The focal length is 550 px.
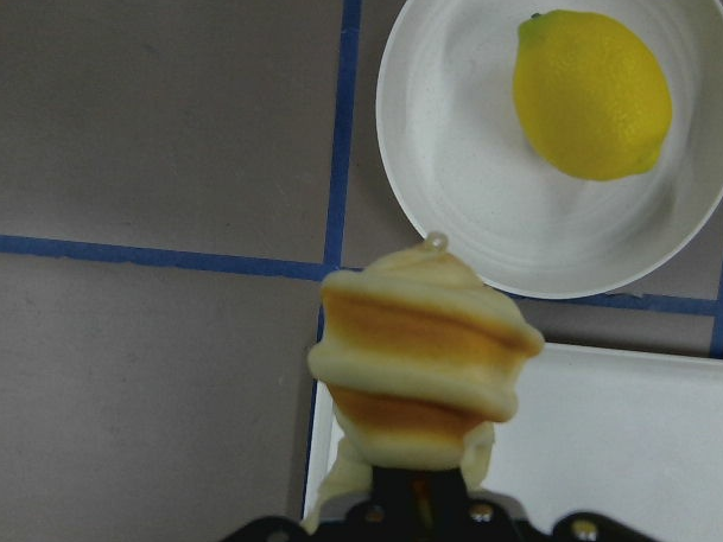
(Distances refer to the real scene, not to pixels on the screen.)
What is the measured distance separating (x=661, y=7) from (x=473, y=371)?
27.0 centimetres

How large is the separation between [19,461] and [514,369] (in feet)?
1.04

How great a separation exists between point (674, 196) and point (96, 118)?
0.33 meters

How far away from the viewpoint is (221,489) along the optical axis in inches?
13.23

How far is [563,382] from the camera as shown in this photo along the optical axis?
33.2 centimetres

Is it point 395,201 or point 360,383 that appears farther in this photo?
point 395,201

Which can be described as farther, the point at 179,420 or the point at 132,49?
the point at 179,420

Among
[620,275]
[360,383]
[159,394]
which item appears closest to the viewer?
[360,383]

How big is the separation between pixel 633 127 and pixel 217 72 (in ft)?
0.71

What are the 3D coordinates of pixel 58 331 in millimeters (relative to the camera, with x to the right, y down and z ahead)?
(-175, 35, 322)

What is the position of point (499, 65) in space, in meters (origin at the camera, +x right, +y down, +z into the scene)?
(0.077, -0.115, 0.307)

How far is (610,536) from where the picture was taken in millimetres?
102

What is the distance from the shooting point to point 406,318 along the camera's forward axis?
0.14 m

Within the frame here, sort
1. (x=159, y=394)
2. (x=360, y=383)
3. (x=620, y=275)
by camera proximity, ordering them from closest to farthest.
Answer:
(x=360, y=383) → (x=620, y=275) → (x=159, y=394)

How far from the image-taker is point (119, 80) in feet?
1.01

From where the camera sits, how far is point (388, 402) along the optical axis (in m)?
0.14

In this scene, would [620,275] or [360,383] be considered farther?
[620,275]

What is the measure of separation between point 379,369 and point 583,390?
0.24 metres

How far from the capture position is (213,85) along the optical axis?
30.8 cm

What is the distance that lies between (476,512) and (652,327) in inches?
10.52

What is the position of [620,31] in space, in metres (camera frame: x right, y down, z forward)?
(0.119, -0.111, 0.252)

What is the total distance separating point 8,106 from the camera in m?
0.31

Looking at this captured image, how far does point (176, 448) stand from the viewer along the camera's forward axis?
1.090 feet
